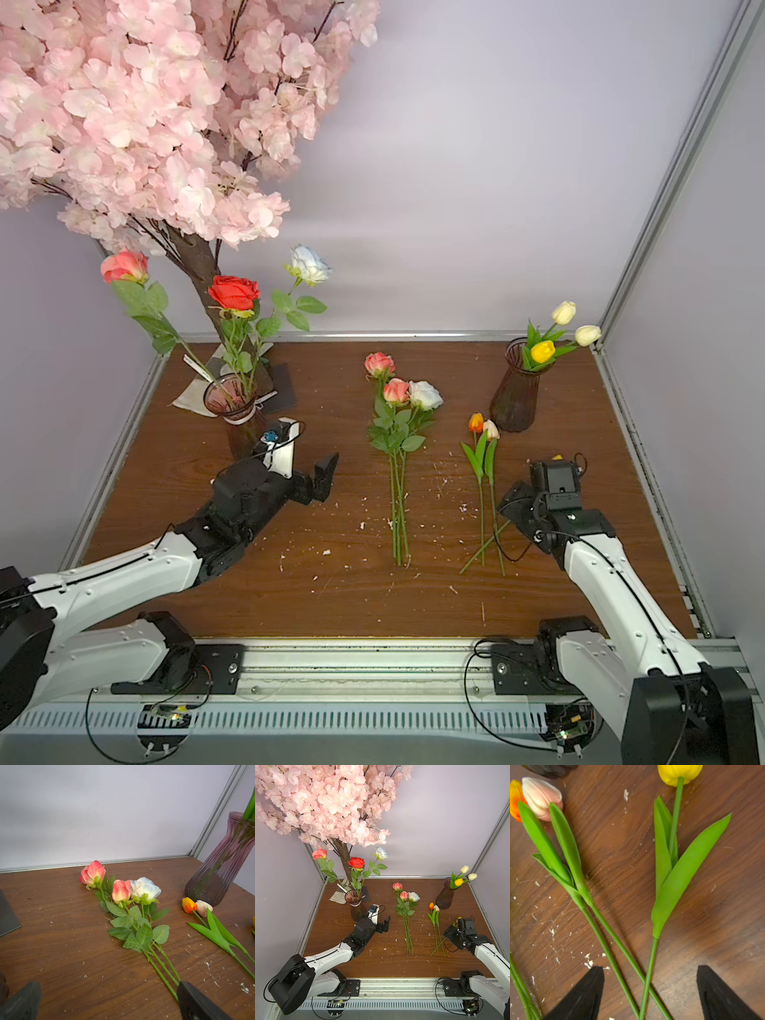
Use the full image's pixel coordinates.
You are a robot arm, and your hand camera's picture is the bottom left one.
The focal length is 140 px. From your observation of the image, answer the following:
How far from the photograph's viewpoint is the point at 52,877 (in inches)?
16.11

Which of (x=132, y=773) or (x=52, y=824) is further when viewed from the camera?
(x=132, y=773)

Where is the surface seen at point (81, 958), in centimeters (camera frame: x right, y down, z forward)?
(-8.7, 11.7, 25.2)

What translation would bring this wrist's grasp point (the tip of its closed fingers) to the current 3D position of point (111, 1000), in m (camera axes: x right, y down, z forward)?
(-0.013, 0.105, 0.126)

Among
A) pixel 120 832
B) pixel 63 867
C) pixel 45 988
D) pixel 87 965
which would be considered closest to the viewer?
pixel 45 988

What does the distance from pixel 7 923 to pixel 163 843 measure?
2.102ft

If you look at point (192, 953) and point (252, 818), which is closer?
point (192, 953)

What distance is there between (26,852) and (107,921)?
33.2 centimetres

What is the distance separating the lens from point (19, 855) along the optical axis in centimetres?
40.9

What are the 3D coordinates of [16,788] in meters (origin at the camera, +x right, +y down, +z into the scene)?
(-0.276, -0.241, 0.336)

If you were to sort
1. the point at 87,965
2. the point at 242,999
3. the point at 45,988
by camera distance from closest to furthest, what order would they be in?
1. the point at 45,988
2. the point at 87,965
3. the point at 242,999

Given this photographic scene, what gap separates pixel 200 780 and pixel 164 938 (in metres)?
0.577

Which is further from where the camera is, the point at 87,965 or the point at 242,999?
the point at 242,999

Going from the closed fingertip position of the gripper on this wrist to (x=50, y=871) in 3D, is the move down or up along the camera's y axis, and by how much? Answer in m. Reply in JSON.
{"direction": "up", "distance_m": 0.118}

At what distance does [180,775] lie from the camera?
0.544 metres

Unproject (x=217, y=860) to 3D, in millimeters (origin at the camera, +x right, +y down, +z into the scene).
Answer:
(228, -75, 418)

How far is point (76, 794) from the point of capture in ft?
1.345

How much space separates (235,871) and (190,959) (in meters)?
0.248

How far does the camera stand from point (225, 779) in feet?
2.127

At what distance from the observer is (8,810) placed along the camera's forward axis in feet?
1.137

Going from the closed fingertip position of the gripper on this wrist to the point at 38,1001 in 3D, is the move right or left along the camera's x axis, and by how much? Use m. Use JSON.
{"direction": "left", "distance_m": 0.042}

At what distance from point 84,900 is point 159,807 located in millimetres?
437

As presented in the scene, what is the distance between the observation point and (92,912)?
1.138ft

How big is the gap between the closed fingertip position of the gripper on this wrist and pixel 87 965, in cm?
18.1

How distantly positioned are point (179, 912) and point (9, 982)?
1.349 ft

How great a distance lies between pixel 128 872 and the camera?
52.9 cm

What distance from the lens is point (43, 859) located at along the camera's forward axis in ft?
1.476
